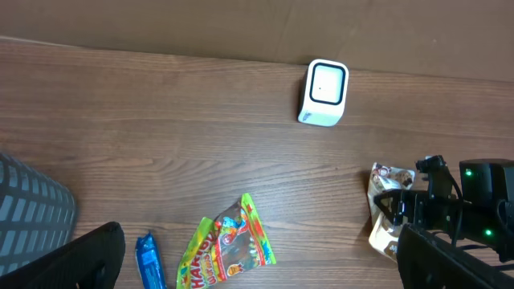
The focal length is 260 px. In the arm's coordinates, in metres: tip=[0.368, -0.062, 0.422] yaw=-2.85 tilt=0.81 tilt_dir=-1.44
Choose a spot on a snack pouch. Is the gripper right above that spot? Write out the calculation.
Snack pouch: at (229, 248)
Where the gripper would land: (220, 238)
Gap right in the image ≈ 0.016 m
Gap up in the image ≈ -0.016 m
Image right, in the arm's axes = (cos(yaw), sin(yaw)) = (cos(-2.85), sin(-2.85)) = (-0.958, -0.287)
Image up, in the arm's axes = (-sin(yaw), cos(yaw)) = (0.287, -0.958)
Move = gap right * image right + gap up * image up = 0.016 * (-0.958, -0.287) + (-0.016) * (0.287, -0.958) = (-0.020, 0.011) m
New position = tip + move = (0.368, -0.062) + (-0.020, 0.011) = (0.348, -0.051) m
Distance to move = sqrt((-0.020)^2 + 0.011^2) = 0.023 m
Lined up (within 0.02 m)? 0.023 >= 0.02, so no
